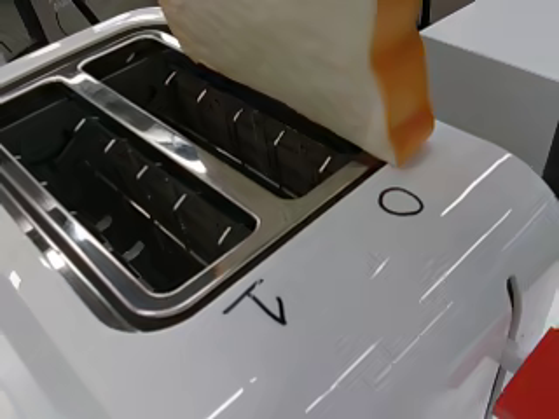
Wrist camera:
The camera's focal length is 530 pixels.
- Please tell me the depth of the white toaster located at (367,288) as seen from the camera. Measure in centimetres. Answer in JSON.
- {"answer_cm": 13.1}
- Who is nearer to the camera, point (537,357) or point (378,398)? Answer in JSON.
- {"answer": "point (378,398)"}
- which one is more distant point (510,393) or point (449,56)
Answer in JSON.
- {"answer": "point (449,56)"}
- Say the depth of point (406,297). Measure in centimetres. Answer in JSON.
- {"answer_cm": 13.1}
- How far is point (357,395) from me, looking through this camera? Measure in centimetres. Answer in JSON.
- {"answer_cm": 11.7}
- At what distance from the camera does point (413,393) appear? Measure in centimetres. Answer in JSON.
- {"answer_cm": 12.6}
- Measure the white toaster located at (367,288) to point (357,395), straight line. Measure in centimetres. Answer in JSON.
- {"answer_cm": 2.6}
